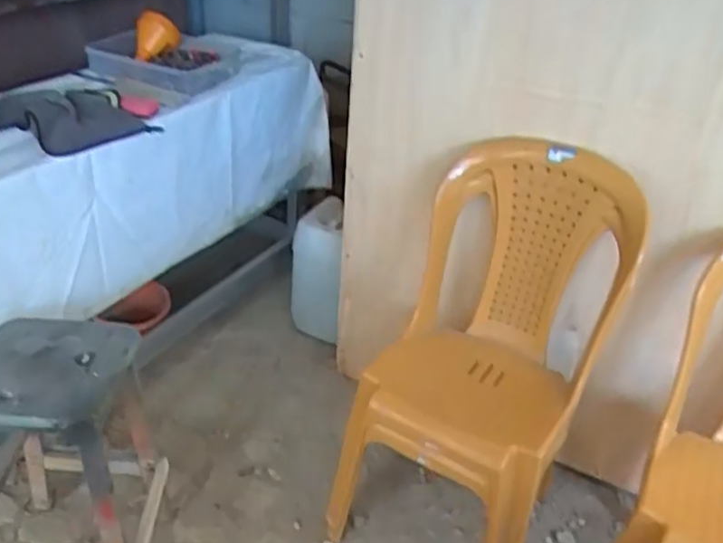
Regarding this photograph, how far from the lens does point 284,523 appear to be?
5.407 feet

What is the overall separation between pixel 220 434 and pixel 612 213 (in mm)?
1257

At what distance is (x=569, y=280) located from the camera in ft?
4.911

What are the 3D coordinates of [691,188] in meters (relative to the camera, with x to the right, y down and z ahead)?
(0.629, -0.158, 1.372)

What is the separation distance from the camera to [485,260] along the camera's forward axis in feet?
5.123

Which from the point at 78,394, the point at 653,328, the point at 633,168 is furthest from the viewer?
the point at 653,328

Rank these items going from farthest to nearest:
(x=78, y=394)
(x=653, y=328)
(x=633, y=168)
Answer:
1. (x=653, y=328)
2. (x=633, y=168)
3. (x=78, y=394)

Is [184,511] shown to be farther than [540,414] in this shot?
Yes

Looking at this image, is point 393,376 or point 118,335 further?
point 393,376

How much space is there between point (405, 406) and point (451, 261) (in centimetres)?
37.1

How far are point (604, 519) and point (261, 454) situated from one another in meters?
0.912

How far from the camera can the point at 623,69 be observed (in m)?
1.246

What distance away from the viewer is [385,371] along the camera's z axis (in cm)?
153.7

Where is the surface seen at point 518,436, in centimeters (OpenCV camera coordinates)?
(29.2, 31.0, 133.1)

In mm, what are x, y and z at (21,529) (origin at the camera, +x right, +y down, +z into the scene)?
(-766, 581, 1544)

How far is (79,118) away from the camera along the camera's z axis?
4.957 feet

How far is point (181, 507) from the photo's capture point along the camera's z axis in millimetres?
1611

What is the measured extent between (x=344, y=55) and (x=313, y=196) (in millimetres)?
506

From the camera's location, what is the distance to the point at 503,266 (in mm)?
1534

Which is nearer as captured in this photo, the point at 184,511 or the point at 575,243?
the point at 575,243

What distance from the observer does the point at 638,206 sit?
4.408 ft

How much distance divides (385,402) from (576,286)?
47.8 centimetres

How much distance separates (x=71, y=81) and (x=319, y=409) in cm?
110.5
